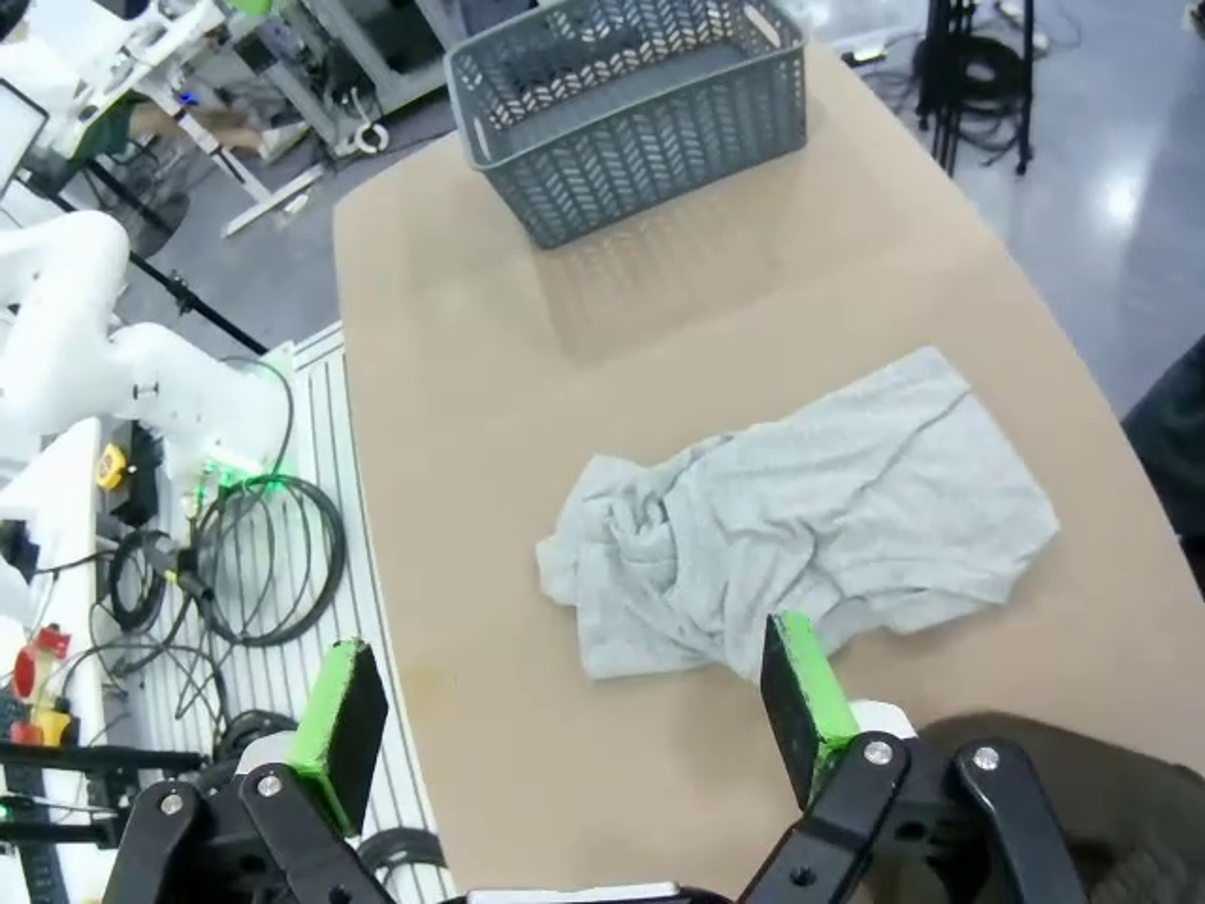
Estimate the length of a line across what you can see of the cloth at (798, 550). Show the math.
Actual size ≈ 16.4 cm
Edge pixels: (757, 425), (831, 650)
Size in the image = √((831 − 757)² + (650 − 425)²) = 237 px
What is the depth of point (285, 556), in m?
0.775
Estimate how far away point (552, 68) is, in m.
0.646
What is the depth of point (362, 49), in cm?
187.4
